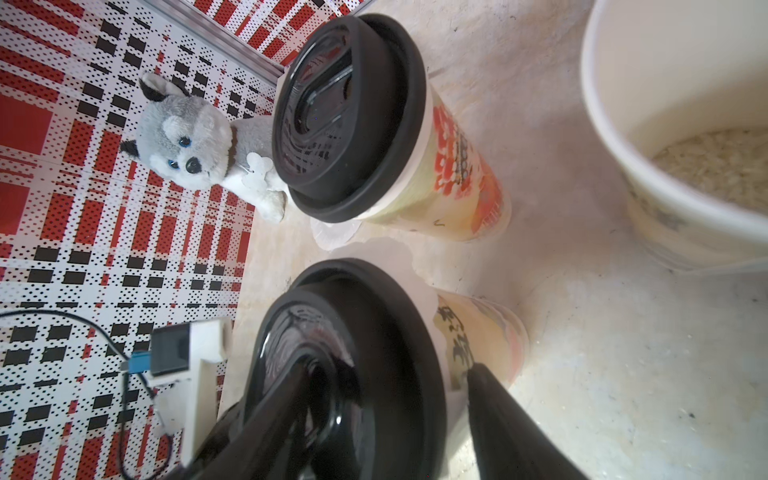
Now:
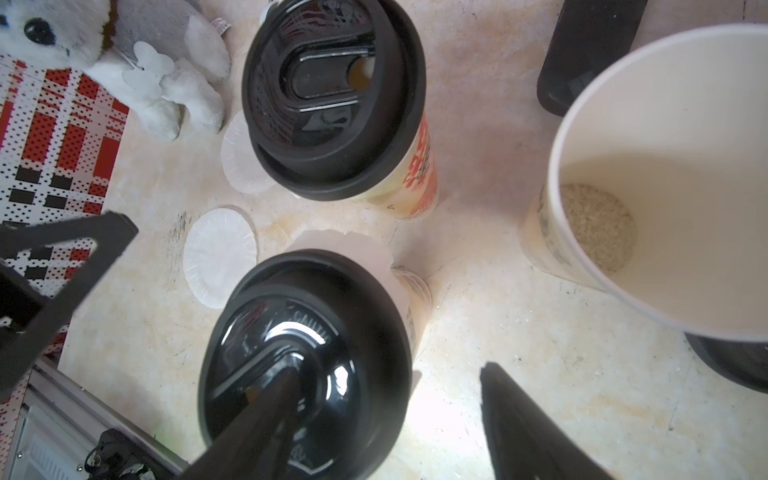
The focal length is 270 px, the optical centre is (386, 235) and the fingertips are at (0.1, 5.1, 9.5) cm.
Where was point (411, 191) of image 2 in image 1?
[454, 199]
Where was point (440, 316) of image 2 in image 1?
[544, 354]
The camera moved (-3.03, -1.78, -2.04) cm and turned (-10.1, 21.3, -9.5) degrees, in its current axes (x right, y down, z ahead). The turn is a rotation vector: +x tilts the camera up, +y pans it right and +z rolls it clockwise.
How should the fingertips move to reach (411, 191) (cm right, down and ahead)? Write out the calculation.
In image 1: (454, 199)
Lens distortion: small
Without the rotation = (454, 199) rotated by (10.1, -21.3, 9.5) degrees = (362, 154)
Shift in x = 362 - 411 = -49 px
Pixels from centre = 362 - 386 = -24 px
Depth = (focal length * move right - pixels from centre * move ahead) / shift = (270 * (-3.03) - (-24) * (-2.04)) / (-49) = (-818.1 - 48.96) / (-49) = -867.06 / (-49) = 17.7 cm
Right of the camera ~ 1.6 cm
Down from the camera ~ -2.7 cm
From the fingertips = (right, down, depth) - fingertips = (1.6, -2.7, 17.7) - (0.1, 5.1, 9.5) = (1.5, -7.8, 8.2) cm
Between the fingers? no
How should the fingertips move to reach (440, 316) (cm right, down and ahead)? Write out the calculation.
In image 1: (544, 354)
Lens distortion: small
Without the rotation = (544, 354) rotated by (10.1, -21.3, 9.5) degrees = (410, 303)
Shift in x = 410 - 440 = -30 px
Pixels from centre = 410 - 386 = 24 px
Depth = (focal length * move right - pixels from centre * move ahead) / shift = (270 * (-3.03) - 24 * (-2.04)) / (-30) = (-818.1 - (-48.96)) / (-30) = -769.14 / (-30) = 25.6 cm
Right of the camera ~ 5.1 cm
Down from the camera ~ 7.1 cm
From the fingertips = (right, down, depth) - fingertips = (5.1, 7.1, 25.6) - (0.1, 5.1, 9.5) = (5.0, 2.0, 16.1) cm
Between the fingers? no
